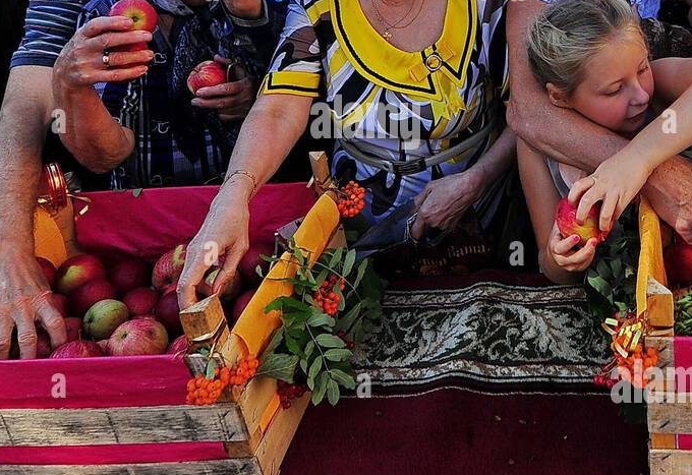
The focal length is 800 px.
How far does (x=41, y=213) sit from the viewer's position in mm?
2437

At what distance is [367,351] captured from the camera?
7.42ft

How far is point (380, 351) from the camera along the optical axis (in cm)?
226

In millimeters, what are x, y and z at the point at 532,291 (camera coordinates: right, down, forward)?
(543, 154, 2345)

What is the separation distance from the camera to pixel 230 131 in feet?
8.93

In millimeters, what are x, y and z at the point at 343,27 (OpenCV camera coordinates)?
(-7, -607, 2286)

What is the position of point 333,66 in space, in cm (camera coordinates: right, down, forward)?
(-4, -50, 231)

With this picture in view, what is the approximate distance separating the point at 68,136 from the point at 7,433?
87 centimetres

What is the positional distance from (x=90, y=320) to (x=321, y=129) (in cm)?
85

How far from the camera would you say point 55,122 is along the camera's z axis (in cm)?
233

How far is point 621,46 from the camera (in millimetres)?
1907

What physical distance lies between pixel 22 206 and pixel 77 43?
521 millimetres

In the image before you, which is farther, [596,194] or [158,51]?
[158,51]

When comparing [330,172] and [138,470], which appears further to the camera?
[330,172]

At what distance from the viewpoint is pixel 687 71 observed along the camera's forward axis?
2.03m

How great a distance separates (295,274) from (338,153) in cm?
62

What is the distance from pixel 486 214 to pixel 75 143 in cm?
126

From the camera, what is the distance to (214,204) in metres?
2.13

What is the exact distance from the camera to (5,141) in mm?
2339

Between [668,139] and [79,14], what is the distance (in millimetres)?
1799
